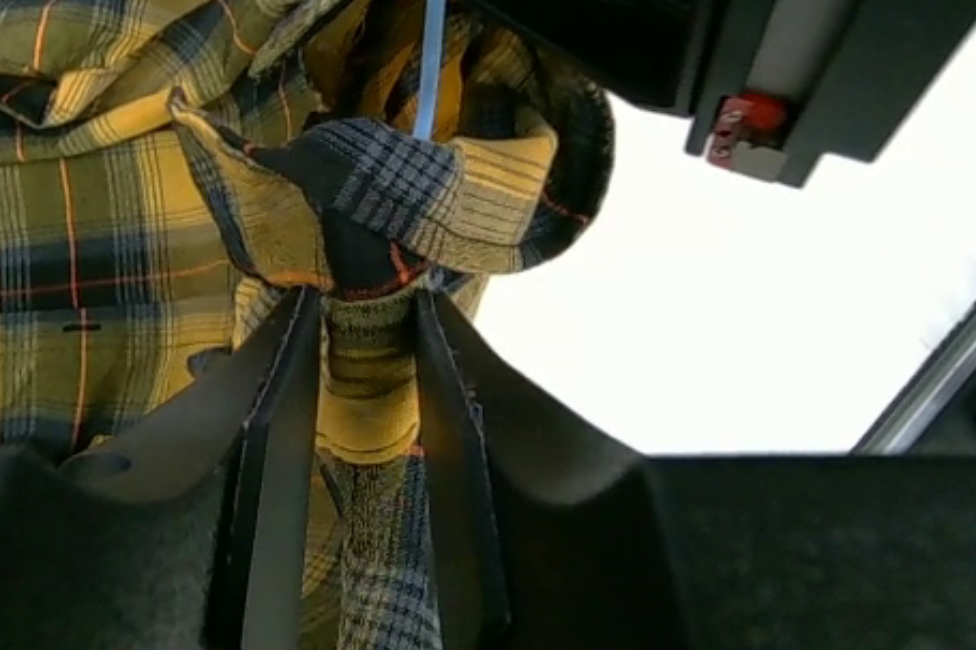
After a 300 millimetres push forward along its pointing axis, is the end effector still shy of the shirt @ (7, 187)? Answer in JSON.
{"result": false}
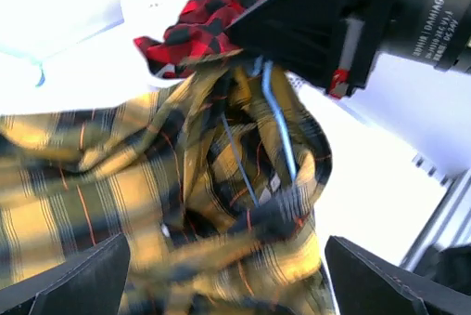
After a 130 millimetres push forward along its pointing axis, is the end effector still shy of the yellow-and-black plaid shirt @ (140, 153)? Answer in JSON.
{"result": true}
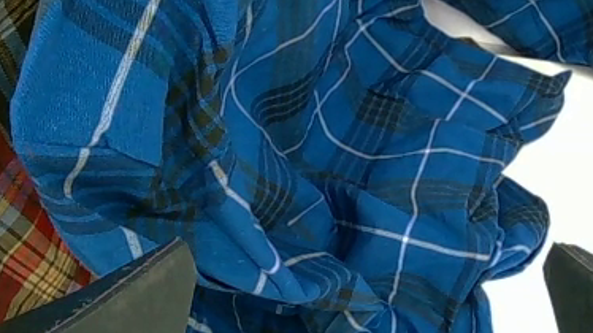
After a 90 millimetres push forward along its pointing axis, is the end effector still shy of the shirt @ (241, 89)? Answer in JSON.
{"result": true}
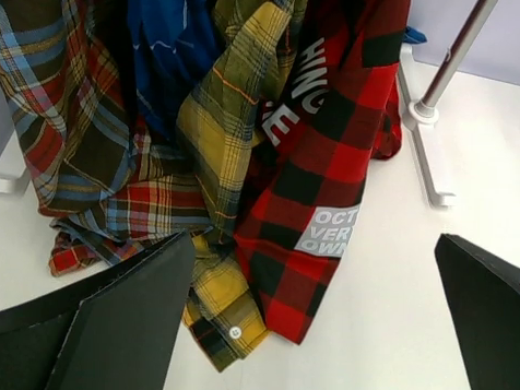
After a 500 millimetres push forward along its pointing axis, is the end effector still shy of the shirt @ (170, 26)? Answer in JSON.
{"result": false}
